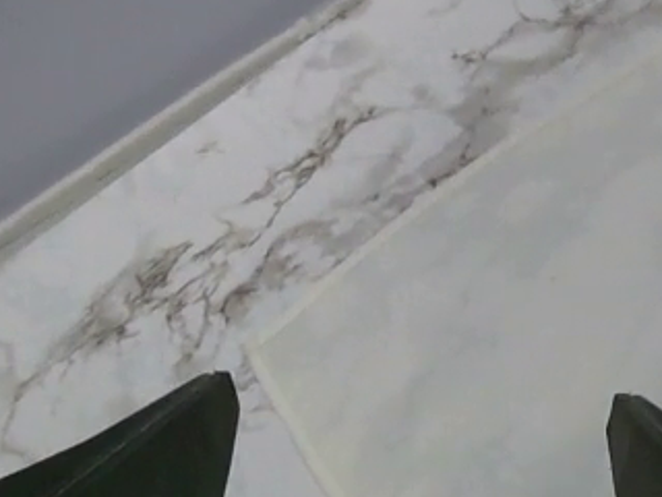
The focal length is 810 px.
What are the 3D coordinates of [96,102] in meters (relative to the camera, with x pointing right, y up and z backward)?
(-0.142, 0.088, -0.530)

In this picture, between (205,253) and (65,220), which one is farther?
(65,220)

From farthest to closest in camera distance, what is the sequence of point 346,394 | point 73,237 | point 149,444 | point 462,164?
point 73,237, point 462,164, point 346,394, point 149,444

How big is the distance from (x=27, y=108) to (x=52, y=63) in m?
0.033

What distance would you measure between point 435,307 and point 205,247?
149 millimetres

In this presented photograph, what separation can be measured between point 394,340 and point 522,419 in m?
0.085

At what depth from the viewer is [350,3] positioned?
1.864ft

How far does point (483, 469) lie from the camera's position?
1.369 ft

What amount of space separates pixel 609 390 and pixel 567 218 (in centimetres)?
10.5

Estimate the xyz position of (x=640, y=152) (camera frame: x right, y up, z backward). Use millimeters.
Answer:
(185, 58, -472)

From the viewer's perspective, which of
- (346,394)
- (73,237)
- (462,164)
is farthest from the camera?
(73,237)

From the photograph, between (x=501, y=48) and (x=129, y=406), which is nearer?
(x=129, y=406)

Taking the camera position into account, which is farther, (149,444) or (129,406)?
(129,406)

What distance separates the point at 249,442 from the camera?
0.454 m

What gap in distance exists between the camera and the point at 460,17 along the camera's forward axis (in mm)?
543

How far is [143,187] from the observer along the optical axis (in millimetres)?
543

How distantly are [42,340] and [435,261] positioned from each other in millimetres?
242

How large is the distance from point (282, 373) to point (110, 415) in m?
0.103

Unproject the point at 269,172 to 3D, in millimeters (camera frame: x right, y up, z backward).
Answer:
(-37, 47, -525)

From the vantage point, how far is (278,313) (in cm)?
48.3

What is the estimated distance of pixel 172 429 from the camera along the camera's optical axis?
5.21 inches

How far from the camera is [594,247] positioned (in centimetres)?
45.3

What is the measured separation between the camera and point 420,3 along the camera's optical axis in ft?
1.820
